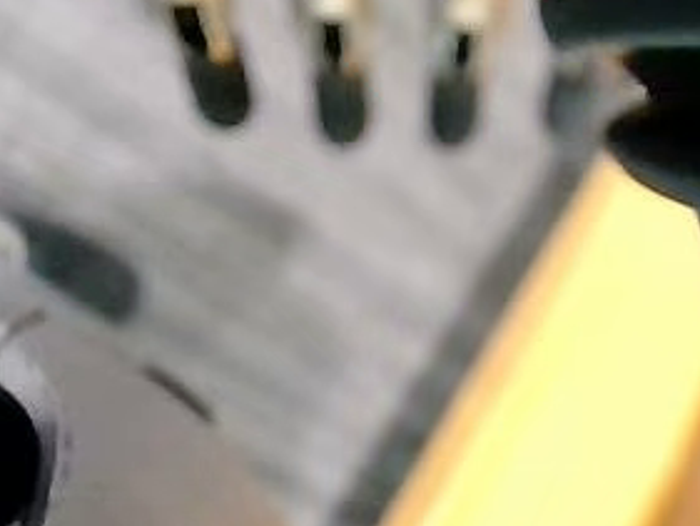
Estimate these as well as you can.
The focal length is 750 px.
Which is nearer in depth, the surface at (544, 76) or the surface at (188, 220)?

the surface at (188, 220)

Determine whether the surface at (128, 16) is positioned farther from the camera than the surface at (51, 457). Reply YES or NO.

YES

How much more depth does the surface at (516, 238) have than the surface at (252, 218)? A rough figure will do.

9 cm

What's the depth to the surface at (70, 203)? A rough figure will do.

57 cm

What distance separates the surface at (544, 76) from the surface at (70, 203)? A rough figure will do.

44 cm

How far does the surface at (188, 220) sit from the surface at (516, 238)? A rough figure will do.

31 cm

